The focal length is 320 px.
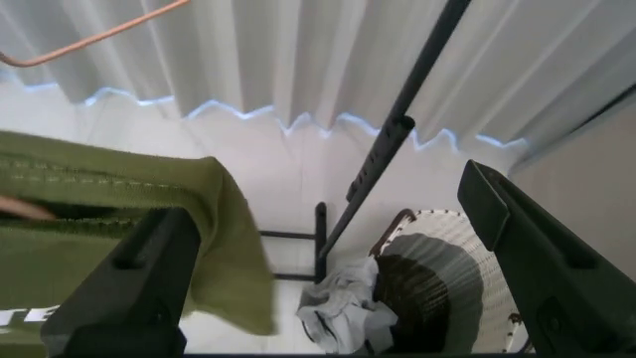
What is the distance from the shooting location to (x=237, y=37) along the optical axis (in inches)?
39.90

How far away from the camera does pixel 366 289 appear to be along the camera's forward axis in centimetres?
63.0

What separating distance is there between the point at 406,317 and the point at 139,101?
1.30 m

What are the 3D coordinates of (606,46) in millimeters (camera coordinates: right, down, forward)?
(933, -425, 1010)

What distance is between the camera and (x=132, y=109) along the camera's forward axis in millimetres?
1284

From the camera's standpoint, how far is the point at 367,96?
1267 millimetres

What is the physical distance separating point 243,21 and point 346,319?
881mm

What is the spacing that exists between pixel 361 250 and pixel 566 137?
2.960 ft

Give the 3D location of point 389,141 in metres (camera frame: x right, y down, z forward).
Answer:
(0.114, -0.058, 0.496)

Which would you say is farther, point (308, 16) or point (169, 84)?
point (169, 84)

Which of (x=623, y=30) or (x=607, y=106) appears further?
(x=607, y=106)

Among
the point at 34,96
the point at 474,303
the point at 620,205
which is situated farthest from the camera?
the point at 34,96

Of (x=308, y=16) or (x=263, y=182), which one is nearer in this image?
(x=308, y=16)

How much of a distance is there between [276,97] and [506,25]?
2.625ft

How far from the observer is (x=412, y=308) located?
1.05 metres

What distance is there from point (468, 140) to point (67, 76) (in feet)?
5.33

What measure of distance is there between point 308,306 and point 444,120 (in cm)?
104.9

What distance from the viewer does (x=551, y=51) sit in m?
1.01

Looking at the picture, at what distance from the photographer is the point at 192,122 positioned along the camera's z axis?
4.251ft

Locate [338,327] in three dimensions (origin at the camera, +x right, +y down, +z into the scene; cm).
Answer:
(4.3, 27.4, 59.0)

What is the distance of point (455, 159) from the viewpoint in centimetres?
142.1

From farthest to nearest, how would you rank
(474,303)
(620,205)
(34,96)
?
1. (34,96)
2. (620,205)
3. (474,303)

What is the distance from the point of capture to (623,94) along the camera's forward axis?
1147 mm
